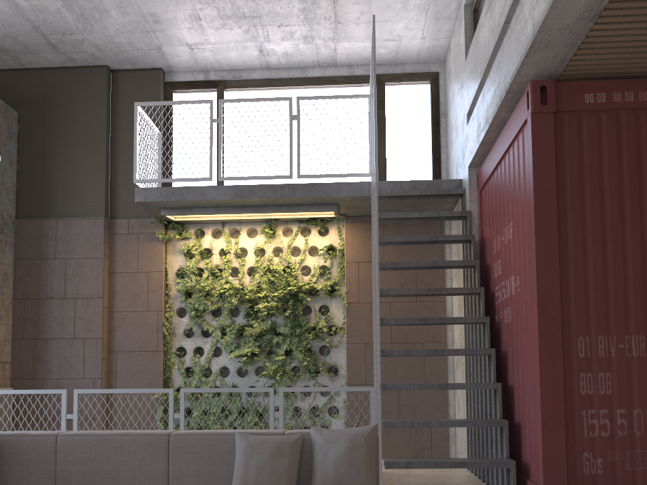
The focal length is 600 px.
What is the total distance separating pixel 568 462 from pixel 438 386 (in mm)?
1192

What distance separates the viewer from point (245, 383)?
733 centimetres

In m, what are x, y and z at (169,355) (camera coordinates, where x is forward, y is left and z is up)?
(7.46, 1.96, -1.42)

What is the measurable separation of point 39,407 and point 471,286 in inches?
212

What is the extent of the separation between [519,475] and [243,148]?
5348mm

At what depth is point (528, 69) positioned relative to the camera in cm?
447

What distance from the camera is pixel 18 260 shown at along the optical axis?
7.60 metres

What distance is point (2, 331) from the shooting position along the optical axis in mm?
7208

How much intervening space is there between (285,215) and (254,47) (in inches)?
82.3

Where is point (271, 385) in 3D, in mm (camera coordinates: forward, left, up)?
(7309, 658, -1779)

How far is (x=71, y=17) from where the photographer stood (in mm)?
7141

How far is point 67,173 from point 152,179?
1611 millimetres

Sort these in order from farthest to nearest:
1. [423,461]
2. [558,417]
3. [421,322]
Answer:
1. [421,322]
2. [423,461]
3. [558,417]

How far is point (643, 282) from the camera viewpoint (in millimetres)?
4176

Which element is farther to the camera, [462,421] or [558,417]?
[462,421]

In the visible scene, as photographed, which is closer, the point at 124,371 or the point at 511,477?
the point at 511,477

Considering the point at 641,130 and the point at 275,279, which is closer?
the point at 641,130

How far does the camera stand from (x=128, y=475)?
3.04m

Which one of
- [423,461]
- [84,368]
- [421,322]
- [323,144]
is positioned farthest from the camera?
[323,144]

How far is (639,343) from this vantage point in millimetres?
4080

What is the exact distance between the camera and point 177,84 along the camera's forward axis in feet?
27.1

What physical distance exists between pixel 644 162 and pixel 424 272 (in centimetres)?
328

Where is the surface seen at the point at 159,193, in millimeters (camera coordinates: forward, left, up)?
(6893, 1844, 537)
